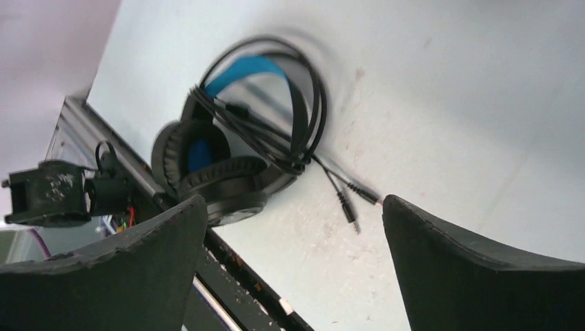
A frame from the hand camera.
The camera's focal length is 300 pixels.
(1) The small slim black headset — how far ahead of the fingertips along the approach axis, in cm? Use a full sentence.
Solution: For the fingertips to be even with the small slim black headset, the arm must advance 8.6cm.
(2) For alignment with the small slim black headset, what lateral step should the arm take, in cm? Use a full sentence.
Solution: The left/right gap between the gripper fingers and the small slim black headset measures 5.2cm to the left.
